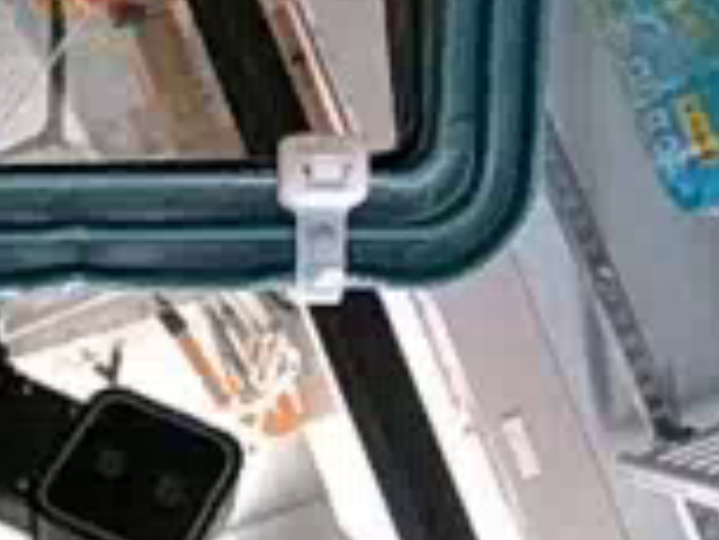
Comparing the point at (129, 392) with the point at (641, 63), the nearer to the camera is the point at (129, 392).
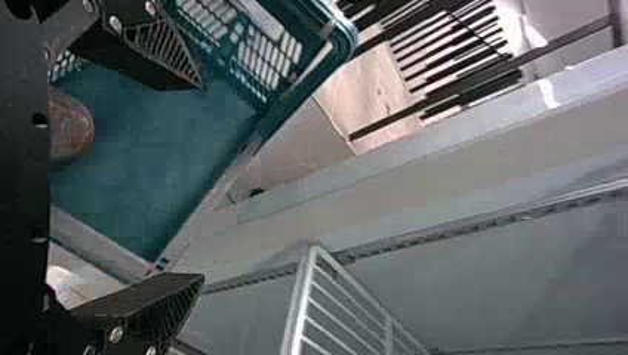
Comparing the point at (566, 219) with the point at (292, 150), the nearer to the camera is the point at (566, 219).
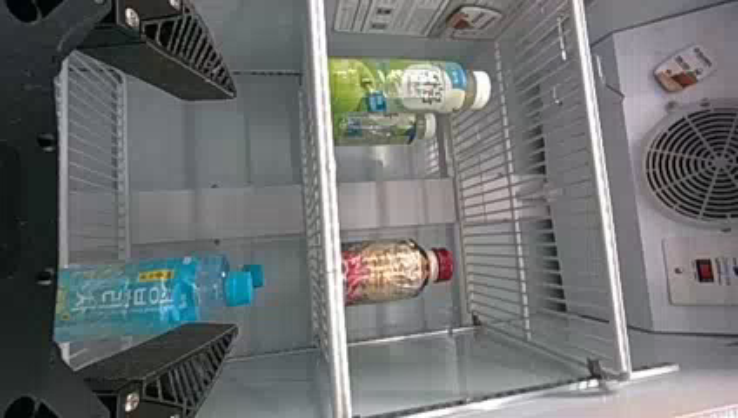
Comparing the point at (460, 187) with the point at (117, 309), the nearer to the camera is the point at (117, 309).
